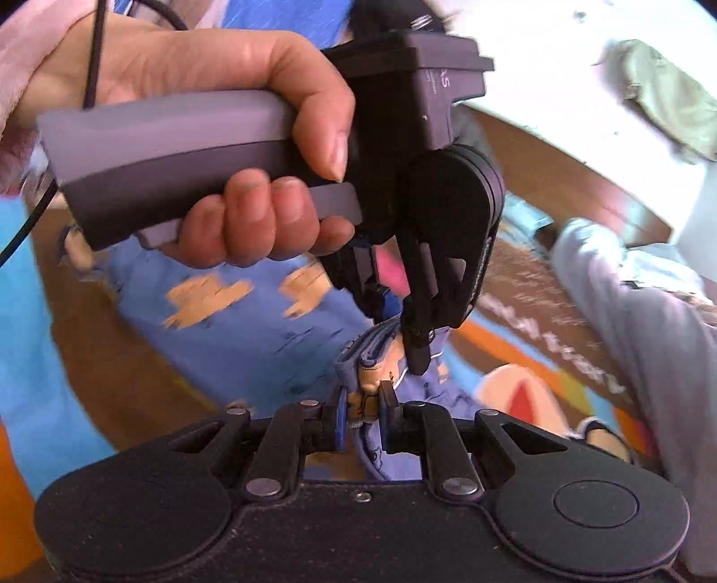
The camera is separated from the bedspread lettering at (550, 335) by five hundred forty-two millimetres.
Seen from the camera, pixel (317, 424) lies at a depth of ninety-five millimetres.
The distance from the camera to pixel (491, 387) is three hundred thirty-nine millimetres.
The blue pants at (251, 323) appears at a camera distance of two hundred forty-eight millimetres.
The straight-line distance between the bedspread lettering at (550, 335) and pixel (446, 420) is five hundred fifty-four millimetres.
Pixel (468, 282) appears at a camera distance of one hundred thirty-eight millimetres.
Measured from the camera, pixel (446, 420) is eighty-eight millimetres away.
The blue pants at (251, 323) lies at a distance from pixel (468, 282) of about one hundred seventy-one millimetres.
